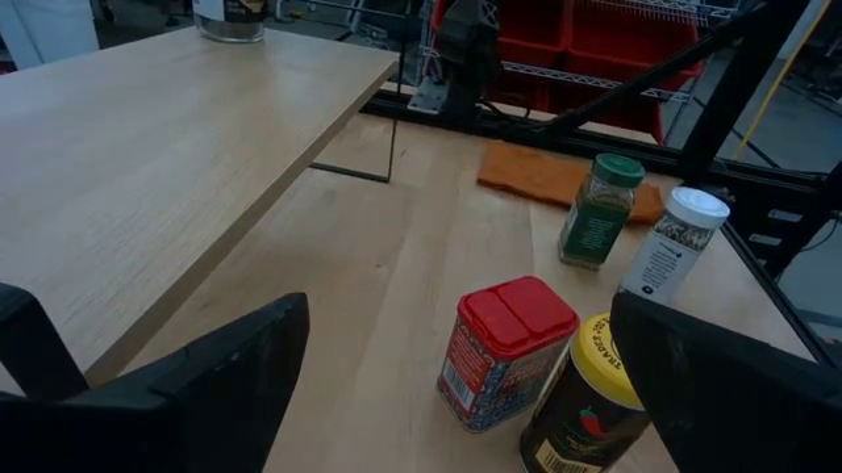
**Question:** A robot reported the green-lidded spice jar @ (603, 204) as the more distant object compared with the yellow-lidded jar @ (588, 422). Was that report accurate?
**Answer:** yes

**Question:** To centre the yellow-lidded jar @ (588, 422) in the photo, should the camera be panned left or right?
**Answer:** right

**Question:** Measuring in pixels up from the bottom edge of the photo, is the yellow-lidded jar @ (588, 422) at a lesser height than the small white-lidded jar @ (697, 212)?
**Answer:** yes

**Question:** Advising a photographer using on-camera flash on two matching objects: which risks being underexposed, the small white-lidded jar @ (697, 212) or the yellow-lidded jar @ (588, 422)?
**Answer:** the small white-lidded jar

